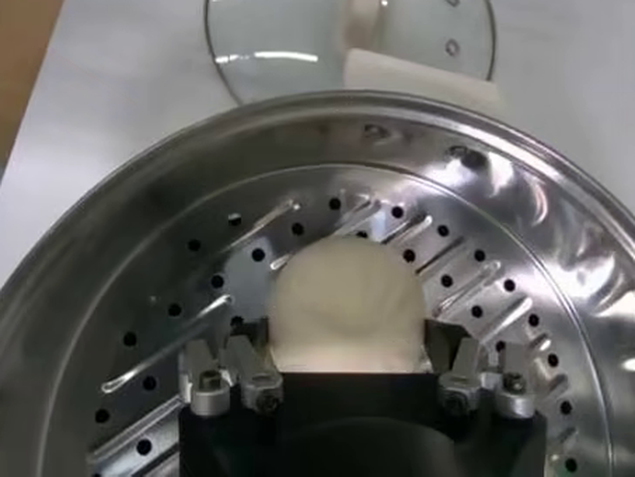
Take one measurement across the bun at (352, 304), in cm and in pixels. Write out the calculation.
Physical size ≈ 8.0 cm
Endpoints: (268, 304), (424, 304)
Size in the image = 424 − 268 = 156 px
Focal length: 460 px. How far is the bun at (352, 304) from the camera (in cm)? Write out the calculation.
Distance = focal length × physical size / size in the image = 460 × 8.0 / 156 = 23.6 cm
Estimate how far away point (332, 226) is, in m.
0.250
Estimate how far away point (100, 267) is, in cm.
20.8
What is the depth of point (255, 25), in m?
0.428
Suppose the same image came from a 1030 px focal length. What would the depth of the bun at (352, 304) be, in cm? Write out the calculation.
Distance = focal length × physical size / size in the image = 1030 × 8.0 / 156 = 52.8 cm
